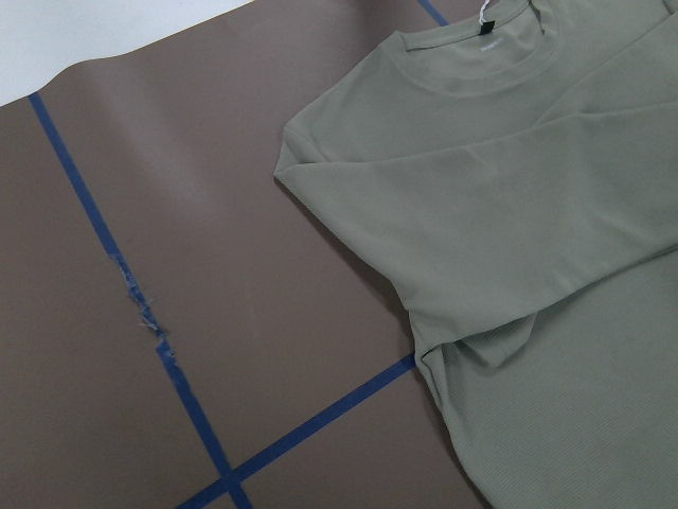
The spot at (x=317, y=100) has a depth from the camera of 47.1 centimetres.
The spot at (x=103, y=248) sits 40.8 centimetres from the camera.
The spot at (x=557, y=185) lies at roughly 44.2 centimetres from the camera.
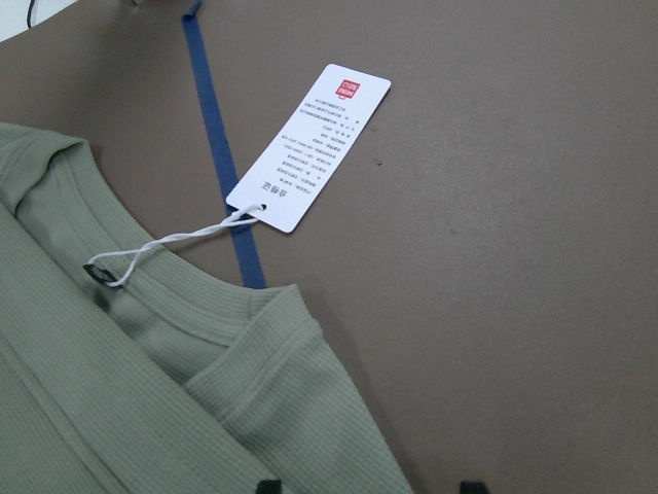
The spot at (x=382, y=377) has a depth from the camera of 18.4 centimetres.
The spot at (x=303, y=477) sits 17.2 centimetres from the camera.
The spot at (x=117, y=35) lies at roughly 31.4 centimetres from the camera.
